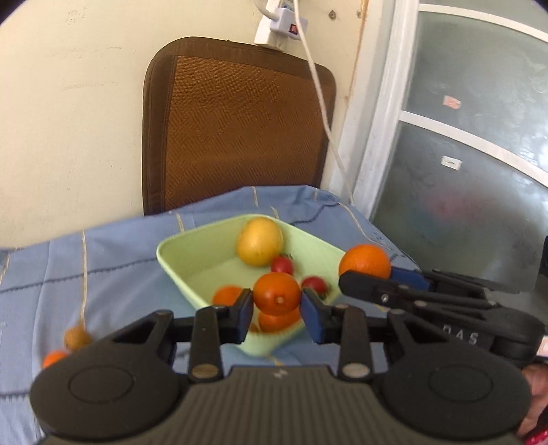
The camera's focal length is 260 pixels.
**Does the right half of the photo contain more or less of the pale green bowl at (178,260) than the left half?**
Less

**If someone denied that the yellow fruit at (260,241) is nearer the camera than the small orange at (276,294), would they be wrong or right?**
Right

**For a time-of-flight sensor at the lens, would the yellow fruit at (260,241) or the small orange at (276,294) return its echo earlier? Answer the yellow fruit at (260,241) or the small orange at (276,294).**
The small orange

